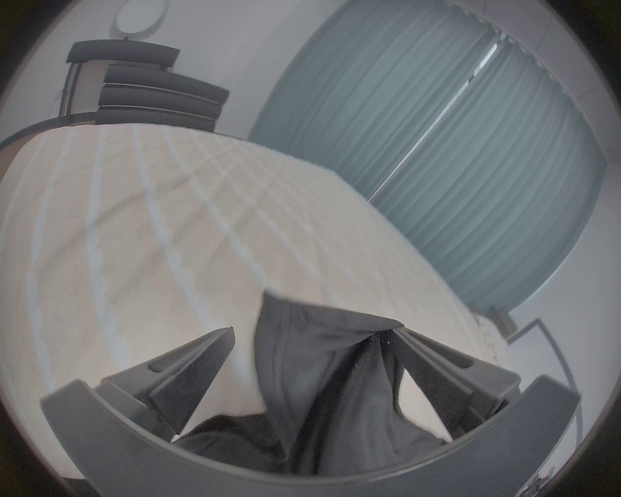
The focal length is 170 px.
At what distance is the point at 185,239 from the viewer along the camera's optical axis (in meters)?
0.156

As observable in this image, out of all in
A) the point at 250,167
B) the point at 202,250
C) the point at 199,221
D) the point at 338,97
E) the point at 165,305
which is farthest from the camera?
the point at 338,97

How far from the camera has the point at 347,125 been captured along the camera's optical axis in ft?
4.077

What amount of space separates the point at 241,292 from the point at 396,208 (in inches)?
54.35

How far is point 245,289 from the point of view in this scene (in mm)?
162

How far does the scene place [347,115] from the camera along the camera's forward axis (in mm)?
1212

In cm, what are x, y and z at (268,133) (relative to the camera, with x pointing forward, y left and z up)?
(165.7, 46.8, 130.7)

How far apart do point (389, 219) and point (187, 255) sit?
1411mm

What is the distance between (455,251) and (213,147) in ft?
5.274

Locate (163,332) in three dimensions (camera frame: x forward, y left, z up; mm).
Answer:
(92, 109, -63)

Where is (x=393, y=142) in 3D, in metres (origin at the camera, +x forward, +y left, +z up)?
(1.108, -0.661, 0.838)

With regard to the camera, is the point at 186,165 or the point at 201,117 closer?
the point at 186,165

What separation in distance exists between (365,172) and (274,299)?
1407 millimetres

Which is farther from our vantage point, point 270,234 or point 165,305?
point 270,234

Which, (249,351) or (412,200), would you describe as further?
(412,200)

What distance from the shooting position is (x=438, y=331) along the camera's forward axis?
34.4 cm

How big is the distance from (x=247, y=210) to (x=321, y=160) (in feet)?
4.702

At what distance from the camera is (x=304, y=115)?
1.401m

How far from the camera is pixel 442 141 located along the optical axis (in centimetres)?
92.0

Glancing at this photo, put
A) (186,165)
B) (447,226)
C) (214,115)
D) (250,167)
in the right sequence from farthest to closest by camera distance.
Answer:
(214,115)
(447,226)
(250,167)
(186,165)

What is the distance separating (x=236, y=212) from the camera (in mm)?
232

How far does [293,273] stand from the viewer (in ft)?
0.707

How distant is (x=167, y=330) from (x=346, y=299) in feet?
0.703
